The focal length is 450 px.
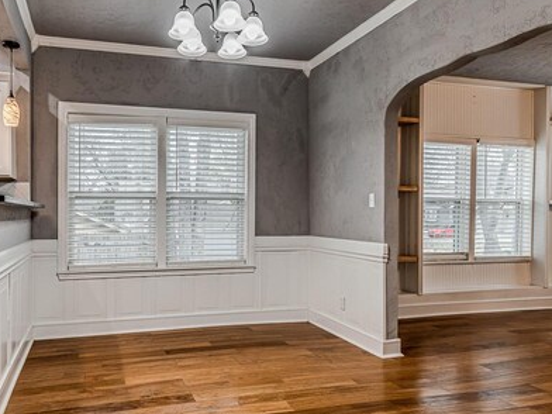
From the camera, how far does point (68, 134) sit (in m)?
3.91

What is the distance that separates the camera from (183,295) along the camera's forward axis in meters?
4.32

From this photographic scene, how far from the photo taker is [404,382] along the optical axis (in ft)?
10.5

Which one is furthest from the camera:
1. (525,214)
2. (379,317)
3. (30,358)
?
(525,214)

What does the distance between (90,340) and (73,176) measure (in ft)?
4.95

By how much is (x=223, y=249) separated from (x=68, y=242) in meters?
1.52

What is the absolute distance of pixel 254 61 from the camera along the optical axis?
4.61 meters

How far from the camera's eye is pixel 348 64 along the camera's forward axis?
4.27m

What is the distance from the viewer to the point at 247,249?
15.0 feet

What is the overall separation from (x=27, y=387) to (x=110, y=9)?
9.39 ft

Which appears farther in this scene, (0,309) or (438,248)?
(438,248)

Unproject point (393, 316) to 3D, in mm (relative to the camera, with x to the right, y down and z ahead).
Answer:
(933, 896, 3812)

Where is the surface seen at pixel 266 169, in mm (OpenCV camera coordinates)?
(-117, -384, 4699)

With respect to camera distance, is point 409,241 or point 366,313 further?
point 409,241

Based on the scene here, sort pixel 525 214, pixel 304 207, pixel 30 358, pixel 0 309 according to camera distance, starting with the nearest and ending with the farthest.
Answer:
pixel 0 309, pixel 30 358, pixel 304 207, pixel 525 214

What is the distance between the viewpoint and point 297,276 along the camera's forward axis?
15.8 feet

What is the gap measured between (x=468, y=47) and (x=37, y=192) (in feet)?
11.6

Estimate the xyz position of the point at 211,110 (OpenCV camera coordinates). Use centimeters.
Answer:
(-66, -96, 445)

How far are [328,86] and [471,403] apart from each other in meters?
2.97

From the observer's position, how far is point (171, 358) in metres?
3.41

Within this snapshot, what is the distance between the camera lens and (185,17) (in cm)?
251

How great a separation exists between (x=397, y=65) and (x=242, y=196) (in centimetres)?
186

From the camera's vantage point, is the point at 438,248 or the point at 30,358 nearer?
the point at 30,358
